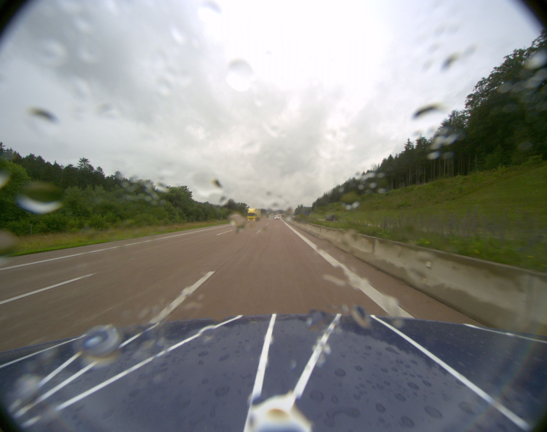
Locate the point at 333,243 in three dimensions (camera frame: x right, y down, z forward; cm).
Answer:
(293, 125, 947)

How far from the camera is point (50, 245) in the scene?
13576 millimetres

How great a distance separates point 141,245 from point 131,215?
104ft

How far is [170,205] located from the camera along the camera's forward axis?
5057 centimetres

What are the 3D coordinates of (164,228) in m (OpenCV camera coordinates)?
(-18.55, 1.73, 32.38)

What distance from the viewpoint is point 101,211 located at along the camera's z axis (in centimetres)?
3316

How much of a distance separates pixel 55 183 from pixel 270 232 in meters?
69.2

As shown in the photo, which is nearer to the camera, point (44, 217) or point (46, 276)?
point (46, 276)

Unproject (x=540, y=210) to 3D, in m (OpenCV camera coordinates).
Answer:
(29.86, -0.85, 21.54)

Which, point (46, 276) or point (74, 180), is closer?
point (46, 276)

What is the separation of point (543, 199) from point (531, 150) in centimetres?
2748

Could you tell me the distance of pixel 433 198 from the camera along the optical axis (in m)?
44.0

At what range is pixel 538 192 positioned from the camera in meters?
25.5

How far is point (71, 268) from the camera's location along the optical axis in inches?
272

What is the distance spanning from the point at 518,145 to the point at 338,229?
197 feet

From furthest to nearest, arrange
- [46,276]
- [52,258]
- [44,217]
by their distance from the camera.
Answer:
[44,217]
[52,258]
[46,276]

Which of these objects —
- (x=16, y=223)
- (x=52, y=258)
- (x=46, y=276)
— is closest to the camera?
(x=46, y=276)

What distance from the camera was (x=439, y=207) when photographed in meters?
37.2

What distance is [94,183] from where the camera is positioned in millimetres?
75891

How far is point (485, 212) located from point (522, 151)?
29.5 metres

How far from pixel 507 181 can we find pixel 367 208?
37497 millimetres

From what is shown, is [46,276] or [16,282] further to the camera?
[46,276]

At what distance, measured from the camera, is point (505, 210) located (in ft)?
82.7
